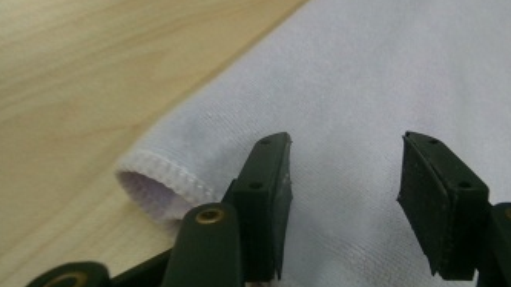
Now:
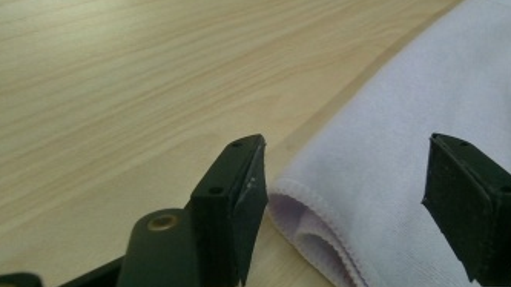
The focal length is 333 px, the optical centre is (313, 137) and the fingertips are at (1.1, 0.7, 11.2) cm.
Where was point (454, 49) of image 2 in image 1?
out of view
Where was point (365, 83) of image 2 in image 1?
[276, 30]
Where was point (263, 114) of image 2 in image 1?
[141, 74]
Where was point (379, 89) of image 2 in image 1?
[289, 32]
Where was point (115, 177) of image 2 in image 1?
out of view
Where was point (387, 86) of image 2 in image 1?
[299, 29]
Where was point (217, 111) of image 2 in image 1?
[74, 73]
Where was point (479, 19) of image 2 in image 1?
out of view
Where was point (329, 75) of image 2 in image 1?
[235, 26]
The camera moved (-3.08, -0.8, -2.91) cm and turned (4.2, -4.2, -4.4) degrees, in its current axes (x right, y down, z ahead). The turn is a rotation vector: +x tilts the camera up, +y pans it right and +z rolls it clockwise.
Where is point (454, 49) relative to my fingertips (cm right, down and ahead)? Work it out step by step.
Same point in image 1: out of view, so can't triangulate
Estimated depth ≈ 21.6 cm
Right of the camera ≈ 9.3 cm
Down from the camera ≈ -5.7 cm
Offset = (right, down, depth) - fingertips = (9.3, -5.7, 21.6) - (1.1, 0.7, 11.2) = (8.2, -6.4, 10.4) cm
Would closing now pinch that exact spot? no
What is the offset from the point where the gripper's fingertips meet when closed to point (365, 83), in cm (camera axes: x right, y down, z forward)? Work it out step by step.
Same point in image 1: (276, 30)
Lens distortion: small
With the camera's turn undone = (276, 30) rotated by (-4.2, 4.2, 4.4) degrees = (308, 55)
Shift in x = 308 - 365 = -57 px
Pixels from centre = 308 - 313 = -5 px
Depth = (focal length × move right - pixels from centre × move ahead) / shift = (333 × (-3.08) - (-5) × (-2.91)) / (-57) = (-1025.64 - 14.55) / (-57) = -1040.19 / (-57) = 18.2 cm
Right of the camera = (x - centre x) × depth / focal length = (365 - 313) × 18.2 / 333 = 2.8 cm
Down from the camera = (y - centre y) × depth / focal length = (83 - 137) × 18.2 / 333 = -3.0 cm
Offset = (right, down, depth) - fingertips = (2.8, -3.0, 18.2) - (1.1, 0.7, 11.2) = (1.7, -3.7, 7.0) cm
Would closing now pinch that exact spot? no
